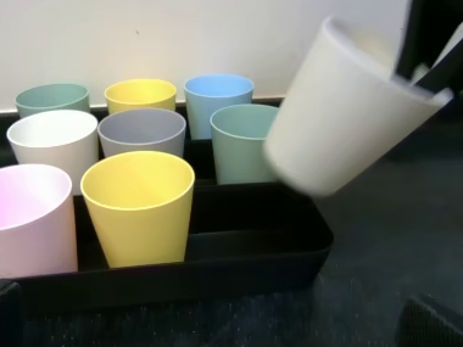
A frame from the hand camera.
Prompt: Along the gripper's pointing direction, how far is the fingertip plane from the tilted white cup at (345, 110)?
A. 5.2 inches
B. 2.4 inches
C. 11.3 inches
D. 24.7 inches
Response: A. 5.2 inches

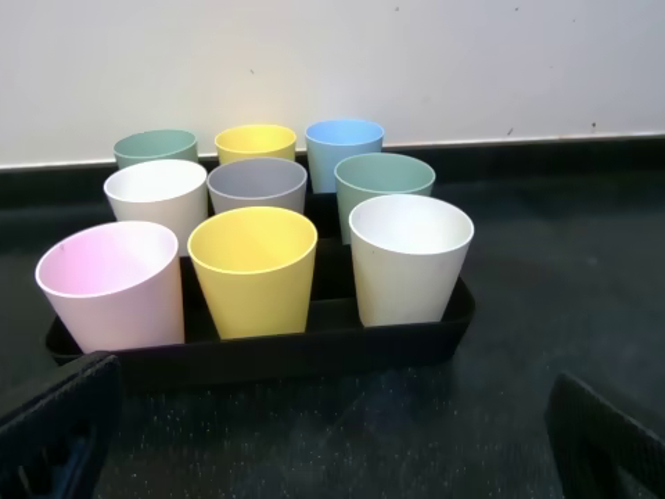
Prompt: Along the gripper's pointing direction, how far is the fingertip plane from the shallow black plastic tray at (266, 355)?
A. 5.4 inches
B. 3.6 inches
Response: A. 5.4 inches

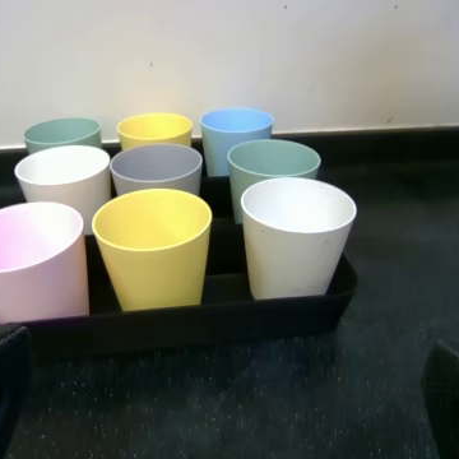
Prompt: Along the gripper's pointing direction, how far is the fingertip plane from the black tray at (191, 324)?
A. 9.6 inches
B. 5.5 inches
Response: B. 5.5 inches

